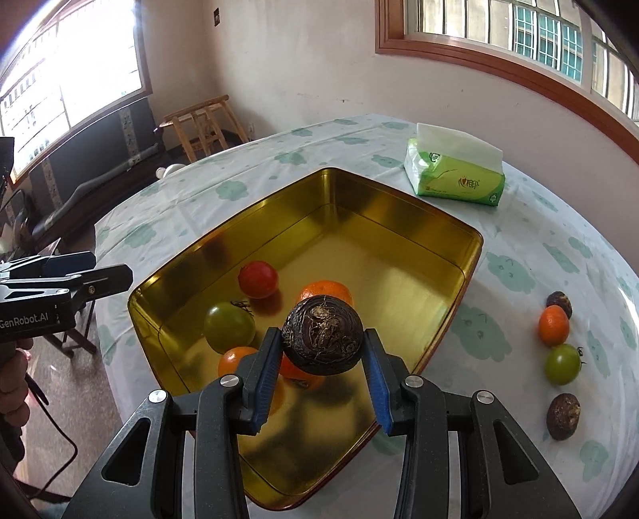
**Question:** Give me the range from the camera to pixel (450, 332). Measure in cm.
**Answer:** Approximately 17.0cm.

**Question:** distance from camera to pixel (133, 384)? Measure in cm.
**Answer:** Approximately 14.3cm.

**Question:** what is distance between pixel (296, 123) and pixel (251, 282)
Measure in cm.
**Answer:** Approximately 143.2cm.

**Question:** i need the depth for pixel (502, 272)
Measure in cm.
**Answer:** Approximately 20.5cm.

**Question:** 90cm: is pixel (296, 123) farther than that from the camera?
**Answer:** Yes.

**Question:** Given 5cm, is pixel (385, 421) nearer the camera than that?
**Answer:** No.

